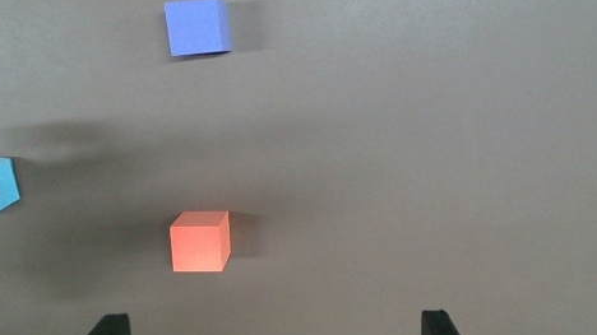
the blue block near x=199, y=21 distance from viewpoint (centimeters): 56.3
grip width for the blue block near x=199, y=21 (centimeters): 7.1
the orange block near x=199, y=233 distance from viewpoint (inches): 24.0
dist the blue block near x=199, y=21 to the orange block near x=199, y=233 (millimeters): 256
